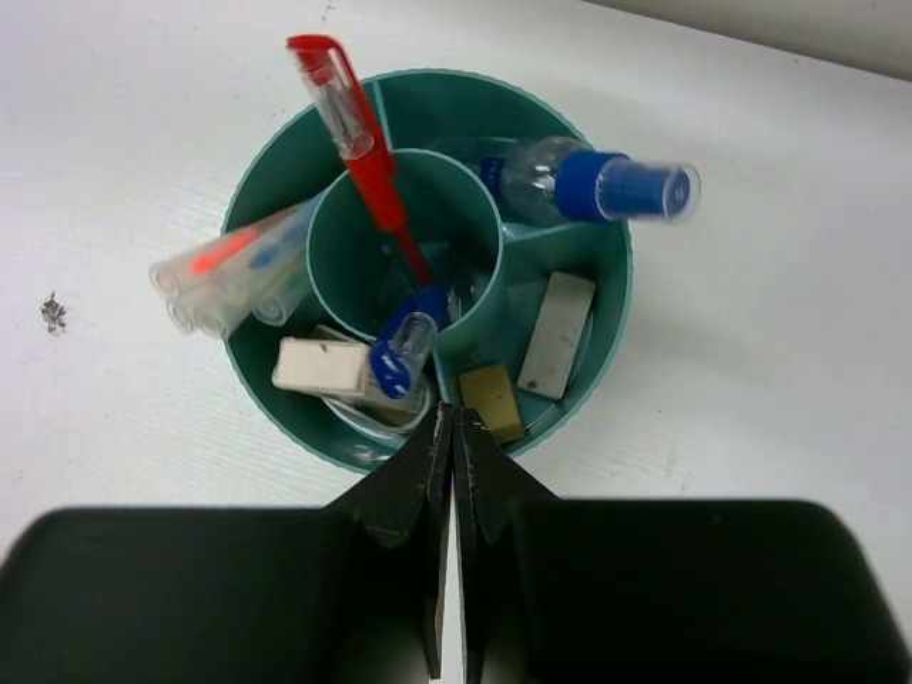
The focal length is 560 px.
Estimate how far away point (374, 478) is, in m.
0.09
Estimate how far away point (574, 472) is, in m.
0.27
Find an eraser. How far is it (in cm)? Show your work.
Position in the image: (486, 388)
Opposite edges: (480, 368), (501, 442)
Span in pixels = sqrt((501 - 480)^2 + (442 - 368)^2) = 77 px
True span ≈ 2.8 cm
Distance from the camera = focal length * true span / span in pixels = 560 * 2.8 / 77 = 20.4 cm
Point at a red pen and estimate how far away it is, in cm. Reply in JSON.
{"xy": [337, 91], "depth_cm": 14.4}
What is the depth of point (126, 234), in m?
0.31
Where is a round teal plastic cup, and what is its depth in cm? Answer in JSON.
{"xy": [425, 106], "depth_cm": 22.5}
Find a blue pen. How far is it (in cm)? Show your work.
Position in the image: (403, 345)
Opposite edges: (384, 328), (431, 348)
Span in pixels = sqrt((431 - 384)^2 + (348 - 328)^2) = 51 px
True span ≈ 1.6 cm
Distance from the camera = focal length * true span / span in pixels = 560 * 1.6 / 51 = 17.6 cm
